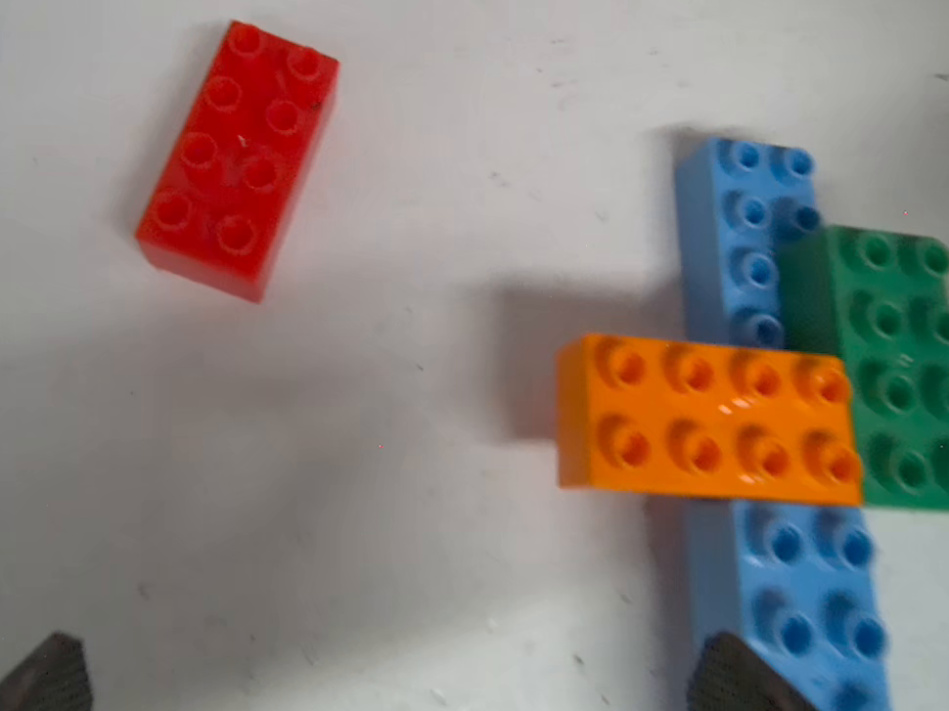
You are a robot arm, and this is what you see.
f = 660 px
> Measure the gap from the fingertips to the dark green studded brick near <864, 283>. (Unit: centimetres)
14.6 centimetres
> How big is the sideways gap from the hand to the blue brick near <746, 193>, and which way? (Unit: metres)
Right by 0.100 metres
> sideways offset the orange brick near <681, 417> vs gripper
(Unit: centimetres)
Right by 6.5 centimetres
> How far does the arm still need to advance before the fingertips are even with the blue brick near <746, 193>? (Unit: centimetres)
11.2 centimetres
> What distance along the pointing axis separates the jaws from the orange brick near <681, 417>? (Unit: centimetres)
5.7 centimetres
